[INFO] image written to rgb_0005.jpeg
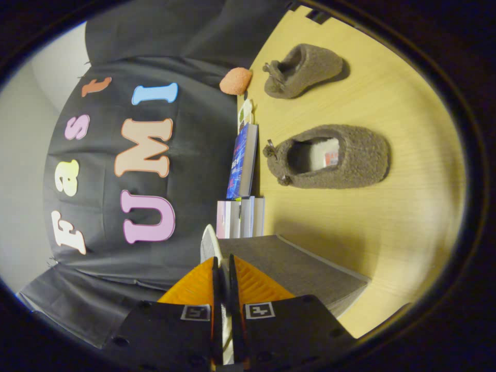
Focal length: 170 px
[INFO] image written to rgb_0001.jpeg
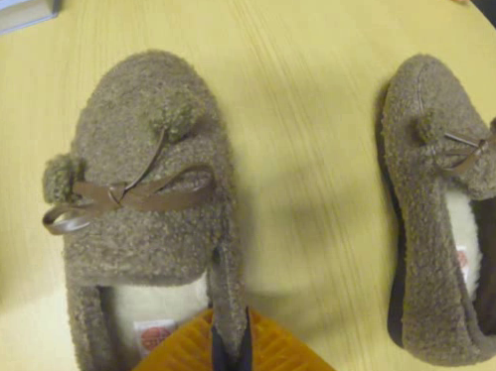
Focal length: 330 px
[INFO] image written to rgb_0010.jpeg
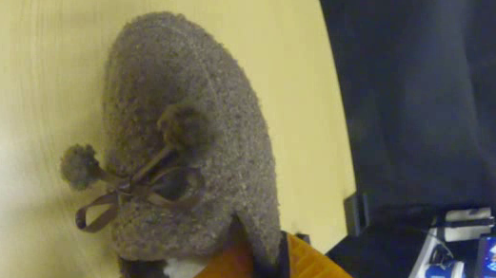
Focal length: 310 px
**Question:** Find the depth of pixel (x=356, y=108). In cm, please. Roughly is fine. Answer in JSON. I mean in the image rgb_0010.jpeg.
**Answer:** {"result_cm": 97}

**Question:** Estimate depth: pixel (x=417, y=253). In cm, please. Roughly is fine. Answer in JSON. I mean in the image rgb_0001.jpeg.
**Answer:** {"result_cm": 16}

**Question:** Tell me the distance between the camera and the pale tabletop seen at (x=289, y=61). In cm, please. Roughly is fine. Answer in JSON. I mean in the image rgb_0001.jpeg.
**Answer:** {"result_cm": 23}

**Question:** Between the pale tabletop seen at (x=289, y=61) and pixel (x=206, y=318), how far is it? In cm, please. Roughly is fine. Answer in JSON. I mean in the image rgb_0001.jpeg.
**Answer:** {"result_cm": 21}

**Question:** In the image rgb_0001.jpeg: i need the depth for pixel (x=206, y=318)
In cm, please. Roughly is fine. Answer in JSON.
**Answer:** {"result_cm": 13}

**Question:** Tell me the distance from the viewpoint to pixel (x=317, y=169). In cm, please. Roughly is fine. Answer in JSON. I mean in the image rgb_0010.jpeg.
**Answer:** {"result_cm": 44}

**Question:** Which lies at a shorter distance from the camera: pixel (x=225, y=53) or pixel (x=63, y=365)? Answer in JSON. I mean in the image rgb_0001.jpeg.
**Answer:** {"result": "pixel (x=63, y=365)"}

